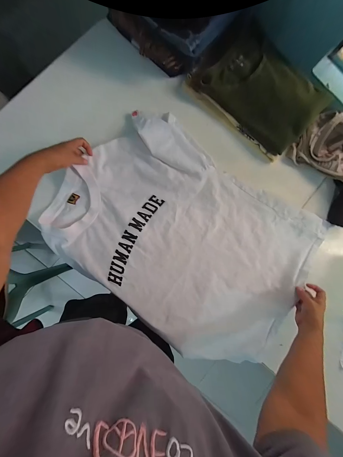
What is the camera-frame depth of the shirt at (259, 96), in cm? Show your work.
Edge pixels: (211, 44), (302, 133)
Real size across the line of sight ~ 34.7 cm
Apparent size = sqrt((302 - 211)**2 + (133 - 44)**2) = 127 px
Focal length ~ 180 px
Depth = focal length * real size / apparent size = 180 * 34.7 / 127 = 49.2 cm
